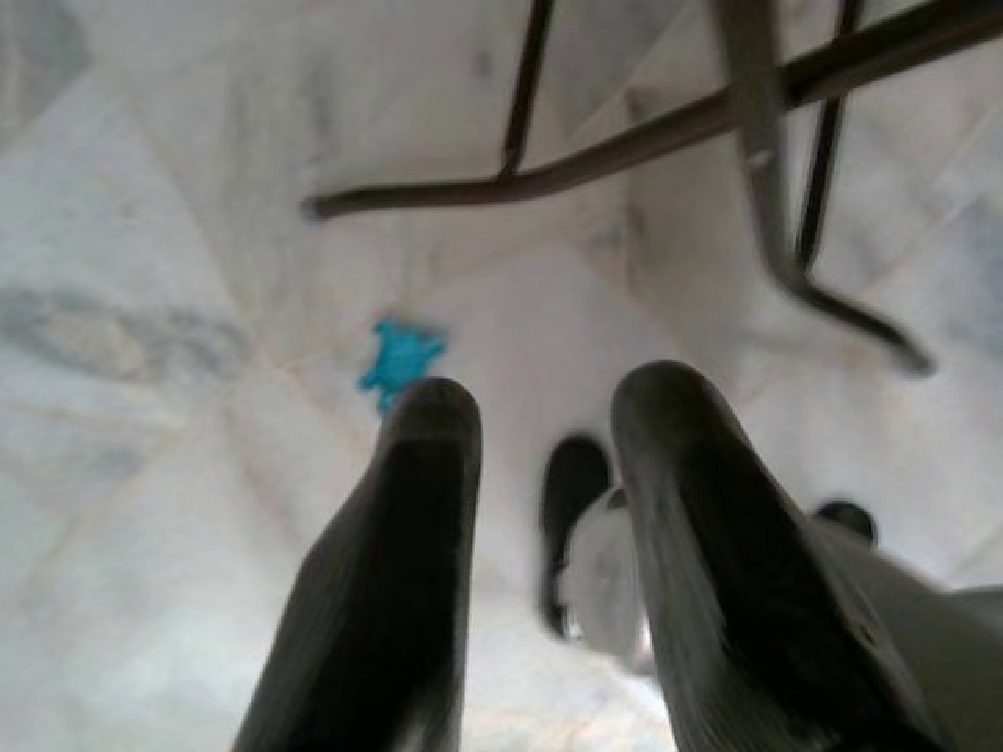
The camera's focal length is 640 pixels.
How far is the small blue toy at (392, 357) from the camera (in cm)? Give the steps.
Real size ≈ 8.5 cm
Edges: (361, 389), (420, 329)
Size in the image = √((420 − 361)² + (389 − 329)²) = 84 px
Distance from the camera = focal length × real size / size in the image = 640 × 8.5 / 84 = 64.8 cm
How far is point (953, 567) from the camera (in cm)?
65.9
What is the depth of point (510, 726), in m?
0.64
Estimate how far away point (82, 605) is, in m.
0.64
